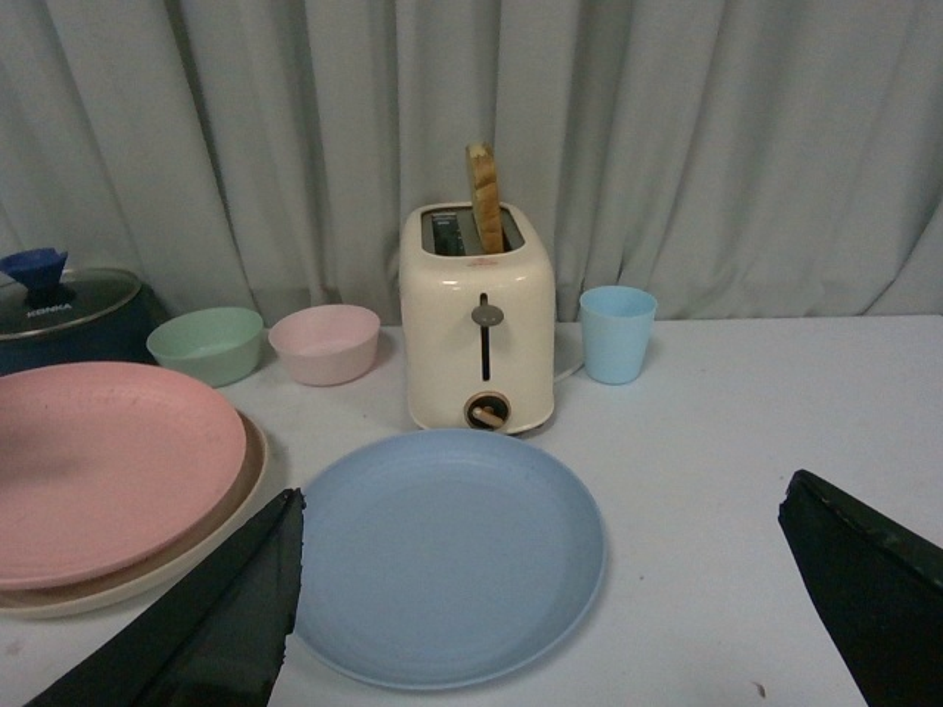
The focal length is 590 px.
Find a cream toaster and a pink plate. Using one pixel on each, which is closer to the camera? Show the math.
Cream toaster: pixel (479, 310), depth ~ 44.6 cm
Pink plate: pixel (120, 452), depth ~ 51.2 cm
Depths: 44.6 < 51.2
Answer: cream toaster
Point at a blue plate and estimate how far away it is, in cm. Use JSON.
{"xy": [453, 558], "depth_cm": 40.9}
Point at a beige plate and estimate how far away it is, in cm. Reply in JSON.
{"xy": [179, 558], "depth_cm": 38.6}
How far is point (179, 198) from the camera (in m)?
0.619
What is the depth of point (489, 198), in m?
0.498
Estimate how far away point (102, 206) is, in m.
0.628
